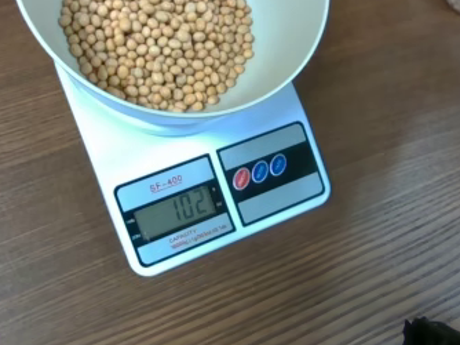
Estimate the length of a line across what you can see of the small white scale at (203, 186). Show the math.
Real size ~ 14.9 cm
Edge pixels: (97, 175), (298, 100)
Size in the image = sqrt((298 - 97)**2 + (175 - 100)**2) = 215 px
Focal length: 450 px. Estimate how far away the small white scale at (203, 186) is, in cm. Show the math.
Distance from the camera = focal length * real size / size in the image = 450 * 14.9 / 215 = 31.2 cm
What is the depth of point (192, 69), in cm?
27.5
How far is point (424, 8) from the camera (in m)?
0.39
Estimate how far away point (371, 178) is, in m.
0.35
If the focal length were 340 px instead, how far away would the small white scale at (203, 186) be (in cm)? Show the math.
Distance from the camera = focal length * real size / size in the image = 340 * 14.9 / 215 = 23.6 cm
